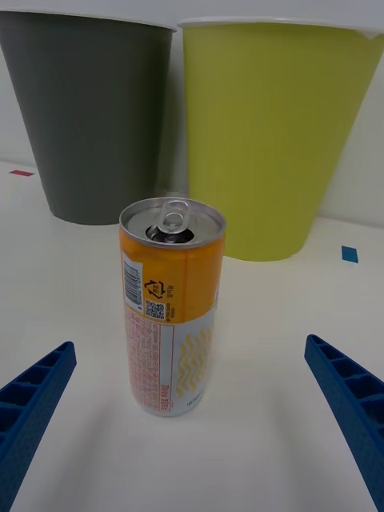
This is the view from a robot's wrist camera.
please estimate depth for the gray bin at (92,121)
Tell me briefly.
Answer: Around 343 mm.
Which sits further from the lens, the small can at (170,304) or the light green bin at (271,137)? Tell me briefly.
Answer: The light green bin is farther.
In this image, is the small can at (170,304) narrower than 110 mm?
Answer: Yes.
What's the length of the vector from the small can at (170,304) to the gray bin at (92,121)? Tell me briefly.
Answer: 280 mm
